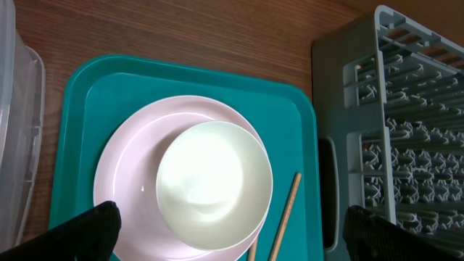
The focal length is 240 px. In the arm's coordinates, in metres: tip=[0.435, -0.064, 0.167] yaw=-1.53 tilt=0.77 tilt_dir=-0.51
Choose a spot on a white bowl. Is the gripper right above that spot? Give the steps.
White bowl: at (214, 177)
Going straight down, the gripper lands at: (162, 190)
Error right in the image: about 0.061 m
Error up in the image: about 0.013 m
Image right, in the arm's axes = (cos(yaw), sin(yaw)) = (cos(-1.53), sin(-1.53)) = (0.041, -0.999)
Image up, in the arm's axes = (-sin(yaw), cos(yaw)) = (0.999, 0.041)
Move = error right * image right + error up * image up = 0.061 * (0.041, -0.999) + 0.013 * (0.999, 0.041) = (0.015, -0.060) m
Target = tip + move = (0.435, -0.064) + (0.015, -0.060) = (0.450, -0.124) m
Distance to move = sqrt(0.015^2 + (-0.060)^2) = 0.062 m
Lined up (within 0.02 m)? 0.062 >= 0.02, so no
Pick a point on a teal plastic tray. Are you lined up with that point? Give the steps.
Teal plastic tray: at (118, 83)
Going straight down, the gripper lands at: (162, 190)
Error right in the image: about -0.047 m
Error up in the image: about 0.108 m
Image right, in the arm's axes = (cos(yaw), sin(yaw)) = (cos(-1.53), sin(-1.53)) = (0.041, -0.999)
Image up, in the arm's axes = (-sin(yaw), cos(yaw)) = (0.999, 0.041)
Move = error right * image right + error up * image up = -0.047 * (0.041, -0.999) + 0.108 * (0.999, 0.041) = (0.106, 0.051) m
Target = tip + move = (0.435, -0.064) + (0.106, 0.051) = (0.541, -0.013) m
Distance to move = sqrt(0.106^2 + 0.051^2) = 0.118 m
Lined up (within 0.02 m)? 0.118 >= 0.02, so no
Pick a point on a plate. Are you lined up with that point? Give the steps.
Plate: at (143, 136)
Going straight down, the gripper lands at: (162, 190)
Error right in the image: about -0.019 m
Error up in the image: about 0.053 m
Image right, in the arm's axes = (cos(yaw), sin(yaw)) = (cos(-1.53), sin(-1.53)) = (0.041, -0.999)
Image up, in the arm's axes = (-sin(yaw), cos(yaw)) = (0.999, 0.041)
Move = error right * image right + error up * image up = -0.019 * (0.041, -0.999) + 0.053 * (0.999, 0.041) = (0.052, 0.021) m
Target = tip + move = (0.435, -0.064) + (0.052, 0.021) = (0.487, -0.043) m
Distance to move = sqrt(0.052^2 + 0.021^2) = 0.056 m
Lined up (within 0.02 m)? 0.056 >= 0.02, so no
